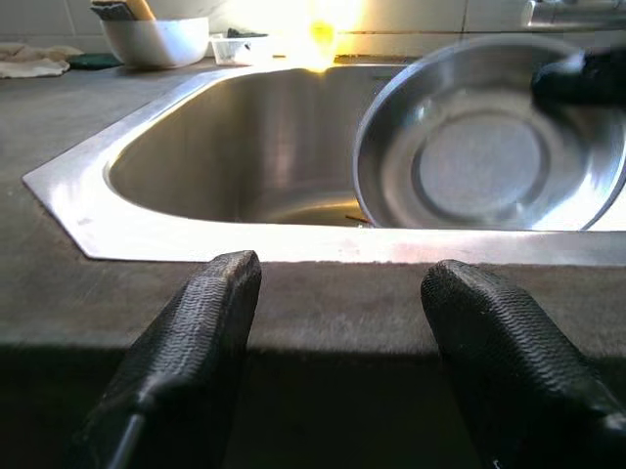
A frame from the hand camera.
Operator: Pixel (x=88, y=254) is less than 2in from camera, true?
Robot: No
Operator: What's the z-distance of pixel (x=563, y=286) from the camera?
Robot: About 4.4in
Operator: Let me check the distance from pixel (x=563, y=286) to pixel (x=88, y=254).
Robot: About 5.8in
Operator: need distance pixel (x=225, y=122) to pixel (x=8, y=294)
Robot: About 14.6in
